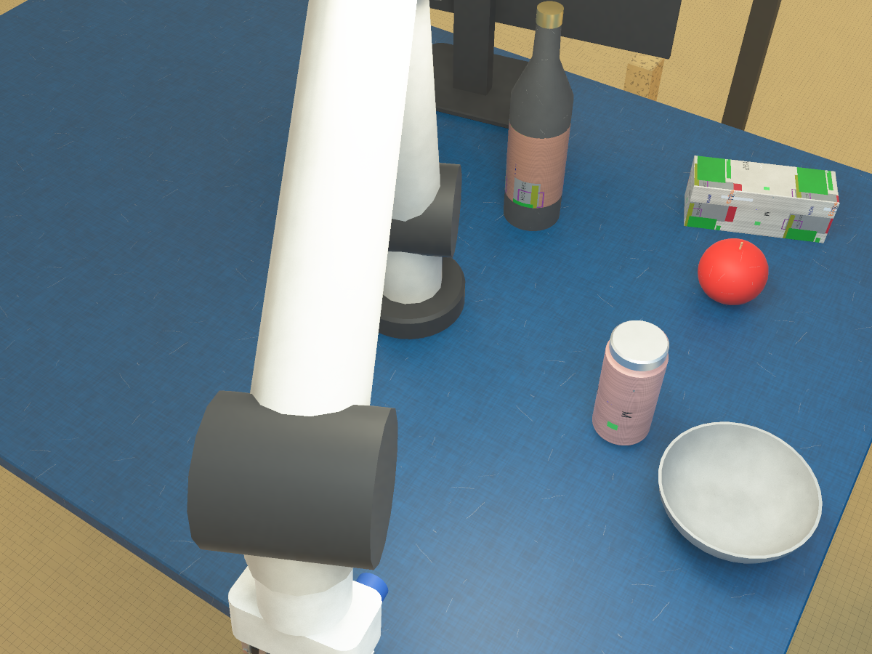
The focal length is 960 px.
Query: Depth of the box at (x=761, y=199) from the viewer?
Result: ~1221 millimetres
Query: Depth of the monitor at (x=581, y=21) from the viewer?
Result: ~1342 millimetres
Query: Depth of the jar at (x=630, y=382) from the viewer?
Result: ~954 millimetres
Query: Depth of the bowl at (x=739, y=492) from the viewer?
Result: ~994 millimetres
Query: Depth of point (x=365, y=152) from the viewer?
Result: ~643 millimetres
